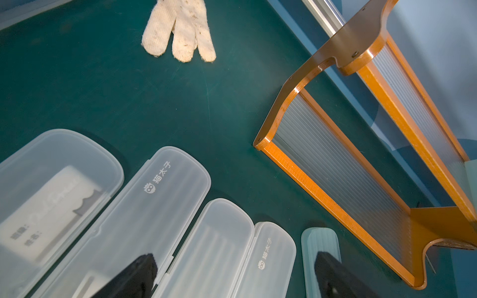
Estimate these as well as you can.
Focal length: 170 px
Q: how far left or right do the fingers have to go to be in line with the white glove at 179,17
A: 8.2 cm left
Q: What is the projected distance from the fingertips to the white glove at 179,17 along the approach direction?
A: 24.8 cm
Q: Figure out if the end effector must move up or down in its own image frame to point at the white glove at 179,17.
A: Up
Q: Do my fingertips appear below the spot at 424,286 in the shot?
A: No
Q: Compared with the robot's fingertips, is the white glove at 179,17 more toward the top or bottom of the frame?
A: Top
